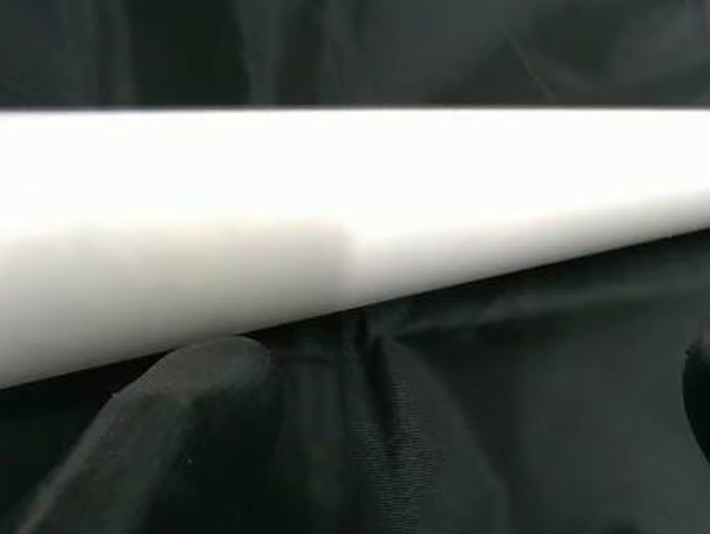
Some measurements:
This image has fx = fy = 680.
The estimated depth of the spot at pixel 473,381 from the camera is 0.153 metres.
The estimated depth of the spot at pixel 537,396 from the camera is 0.156 metres.
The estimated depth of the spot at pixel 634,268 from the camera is 0.187 metres.
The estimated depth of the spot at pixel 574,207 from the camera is 0.146 metres.
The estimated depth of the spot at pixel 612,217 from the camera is 0.152 metres.
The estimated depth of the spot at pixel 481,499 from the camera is 0.139 metres.
